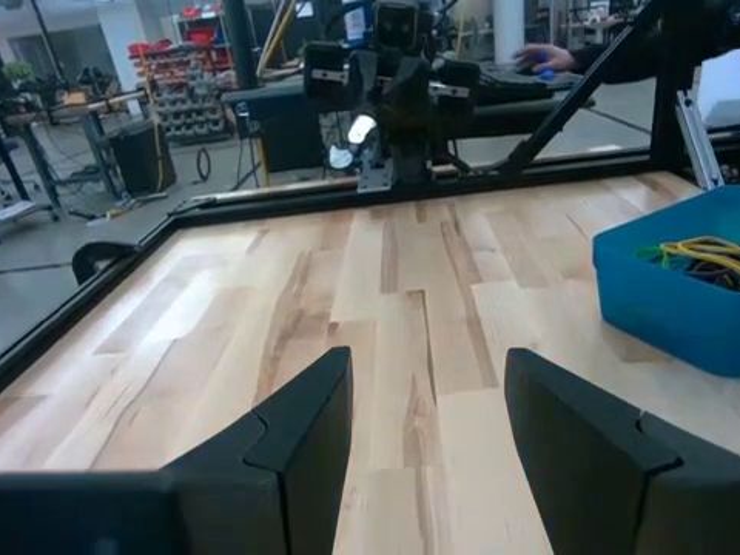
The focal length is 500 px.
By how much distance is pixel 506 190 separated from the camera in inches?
19.91

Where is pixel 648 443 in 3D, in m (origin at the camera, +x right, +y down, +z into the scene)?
(0.036, 0.022, 0.063)

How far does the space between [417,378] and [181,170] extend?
3469 mm

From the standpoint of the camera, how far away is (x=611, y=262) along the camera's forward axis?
1.007 feet

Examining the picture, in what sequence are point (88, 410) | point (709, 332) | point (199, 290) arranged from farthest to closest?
point (199, 290)
point (88, 410)
point (709, 332)

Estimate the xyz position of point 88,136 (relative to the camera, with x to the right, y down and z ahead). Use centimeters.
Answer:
(-179.1, -89.8, 322.0)

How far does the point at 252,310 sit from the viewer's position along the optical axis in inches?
15.07

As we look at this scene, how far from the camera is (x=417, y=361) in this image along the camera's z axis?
1.001 feet

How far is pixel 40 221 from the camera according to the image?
3.113 meters

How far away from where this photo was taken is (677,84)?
61.9 centimetres

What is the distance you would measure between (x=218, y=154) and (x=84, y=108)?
0.858 metres

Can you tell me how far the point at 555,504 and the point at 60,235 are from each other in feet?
10.899

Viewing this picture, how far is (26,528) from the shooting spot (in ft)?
0.115

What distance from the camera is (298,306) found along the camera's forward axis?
0.377 m

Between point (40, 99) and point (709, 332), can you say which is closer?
point (709, 332)

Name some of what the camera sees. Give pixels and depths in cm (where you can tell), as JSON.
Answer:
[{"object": "bands", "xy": [713, 262]}, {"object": "bin", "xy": [728, 310], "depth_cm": 25.3}]

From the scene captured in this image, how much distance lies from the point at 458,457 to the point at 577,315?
135mm

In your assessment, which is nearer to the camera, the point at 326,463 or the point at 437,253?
the point at 326,463
